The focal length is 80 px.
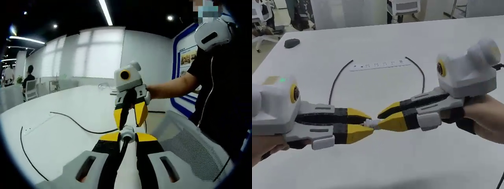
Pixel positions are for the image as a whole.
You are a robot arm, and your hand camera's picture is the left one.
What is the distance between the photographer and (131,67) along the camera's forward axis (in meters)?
0.223

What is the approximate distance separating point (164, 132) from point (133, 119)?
25.6cm

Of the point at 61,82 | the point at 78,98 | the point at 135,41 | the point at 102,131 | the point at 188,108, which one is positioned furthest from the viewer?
the point at 135,41

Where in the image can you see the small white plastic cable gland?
[126,135]

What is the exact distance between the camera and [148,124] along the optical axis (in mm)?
2000

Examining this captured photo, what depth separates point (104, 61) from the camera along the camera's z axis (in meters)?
2.398

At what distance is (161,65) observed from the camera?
2.388 metres

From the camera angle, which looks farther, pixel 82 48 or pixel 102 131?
pixel 82 48

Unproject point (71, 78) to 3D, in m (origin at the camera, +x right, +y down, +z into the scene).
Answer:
(-2.047, -0.622, 2.486)

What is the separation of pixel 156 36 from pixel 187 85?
2788 millimetres

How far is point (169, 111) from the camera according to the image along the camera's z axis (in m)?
0.308

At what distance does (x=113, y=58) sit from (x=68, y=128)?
8.038 ft

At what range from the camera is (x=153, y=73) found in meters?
2.443

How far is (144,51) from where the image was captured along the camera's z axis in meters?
2.314

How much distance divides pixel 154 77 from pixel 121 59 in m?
1.171

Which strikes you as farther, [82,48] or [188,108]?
[82,48]

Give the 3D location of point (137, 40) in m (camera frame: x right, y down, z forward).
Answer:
(0.326, -1.760, 2.243)

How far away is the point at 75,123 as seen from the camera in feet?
1.227
